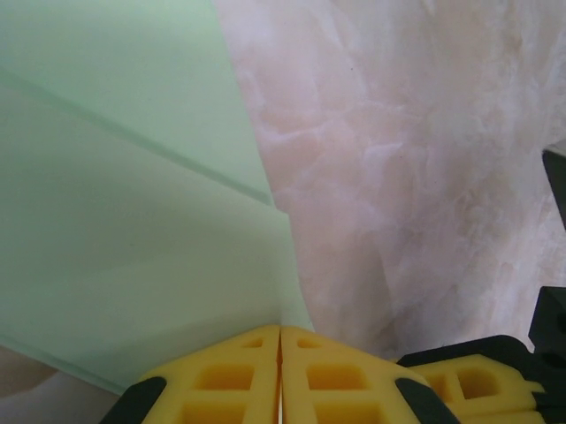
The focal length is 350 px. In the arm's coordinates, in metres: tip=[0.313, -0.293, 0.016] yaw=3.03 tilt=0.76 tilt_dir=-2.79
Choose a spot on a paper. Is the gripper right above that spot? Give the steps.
Paper: pixel (138, 262)
Going straight down, the gripper lands at: (273, 337)
Error right in the picture ≈ -0.034 m
Error up in the picture ≈ 0.027 m
Picture right, in the arm's axes = (cos(yaw), sin(yaw)) = (cos(3.03), sin(3.03)) = (-0.994, 0.111)
Picture up, in the arm's axes = (-sin(yaw), cos(yaw)) = (-0.111, -0.994)
Move = error right × picture right + error up × picture up = -0.034 × (-0.994, 0.111) + 0.027 × (-0.111, -0.994) = (0.031, -0.031) m
Goal = tip + move = (0.313, -0.293) + (0.031, -0.031) = (0.344, -0.324) m
Length of the move = √(0.031² + (-0.031)²) = 0.044 m
Lined up (within 0.02 m)? 0.044 ≥ 0.02, so no
